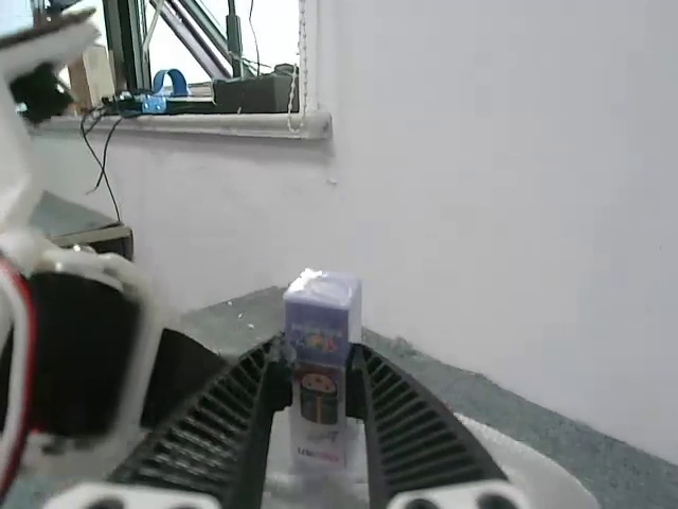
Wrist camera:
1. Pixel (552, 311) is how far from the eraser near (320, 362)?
0.459 metres.
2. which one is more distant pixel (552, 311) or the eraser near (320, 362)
Pixel (552, 311).
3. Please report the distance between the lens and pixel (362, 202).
0.664 metres.
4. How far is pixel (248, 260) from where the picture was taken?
0.896 metres.
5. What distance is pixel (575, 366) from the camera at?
0.515 metres.
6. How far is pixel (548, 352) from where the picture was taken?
0.533 metres.
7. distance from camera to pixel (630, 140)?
0.438 metres.
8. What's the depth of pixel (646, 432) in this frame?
0.482 metres.
